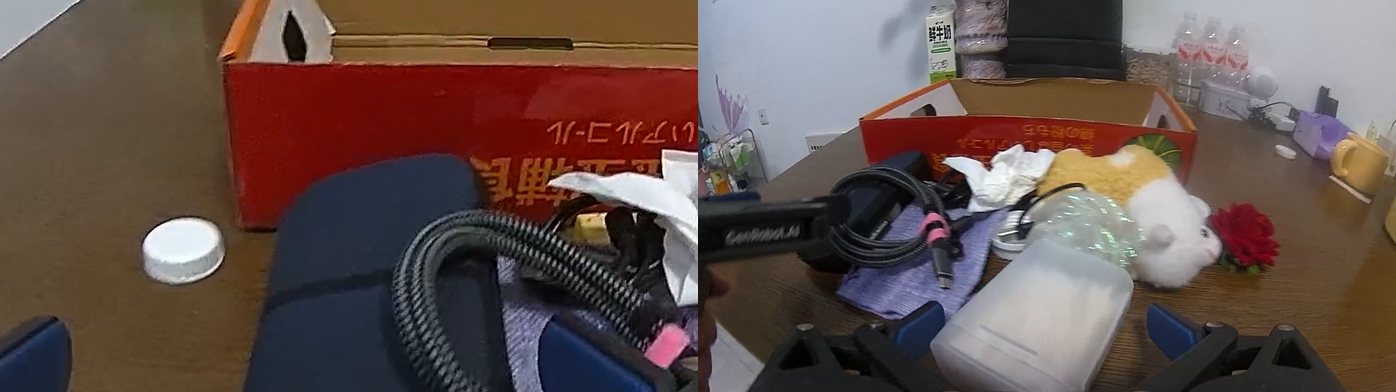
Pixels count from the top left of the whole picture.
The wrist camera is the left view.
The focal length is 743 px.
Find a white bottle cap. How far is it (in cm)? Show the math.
Location: (184, 251)
Edges: (140, 251), (225, 251)
Apparent span = 225 - 140 = 85 px
Actual span ≈ 3.2 cm
Depth = focal length · actual span / apparent span = 743 · 3.2 / 85 = 28.0 cm
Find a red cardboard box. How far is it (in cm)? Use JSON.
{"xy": [570, 111], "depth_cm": 25.7}
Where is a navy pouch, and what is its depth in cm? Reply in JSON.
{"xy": [342, 368], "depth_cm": 17.7}
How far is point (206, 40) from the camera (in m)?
0.53
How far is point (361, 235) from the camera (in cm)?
22.1
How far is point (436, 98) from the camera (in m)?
0.26
